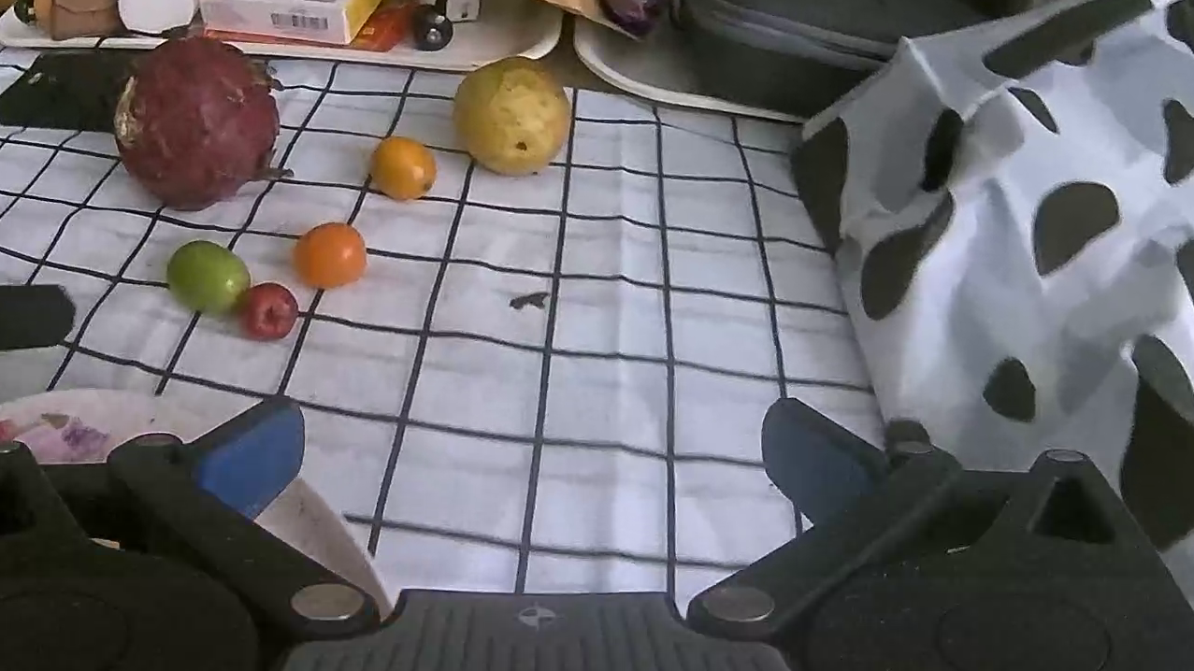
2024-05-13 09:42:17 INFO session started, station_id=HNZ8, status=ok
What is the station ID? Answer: HNZ8
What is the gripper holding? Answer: The gripper is open and holding nothing.
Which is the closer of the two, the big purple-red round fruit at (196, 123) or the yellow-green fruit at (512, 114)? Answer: The big purple-red round fruit
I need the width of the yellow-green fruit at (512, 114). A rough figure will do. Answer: 53 millimetres
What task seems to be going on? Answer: Picking up fruit
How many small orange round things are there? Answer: There are two small orange round things.
